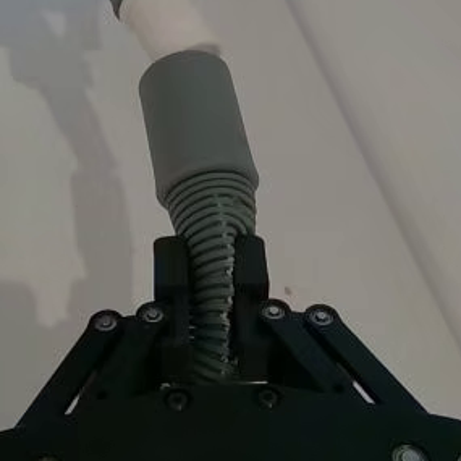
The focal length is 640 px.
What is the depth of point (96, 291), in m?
0.289
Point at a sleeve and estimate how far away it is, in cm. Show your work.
Location: (160, 10)
Edges: (138, 38), (197, 8)
Apparent size = sqrt((197 - 138)^2 + (38 - 8)^2) = 66 px
Actual size ≈ 2.0 cm
Distance from the camera = focal length * actual size / apparent size = 640 * 2.0 / 66 = 19.4 cm
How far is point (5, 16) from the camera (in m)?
0.360
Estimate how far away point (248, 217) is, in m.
0.168
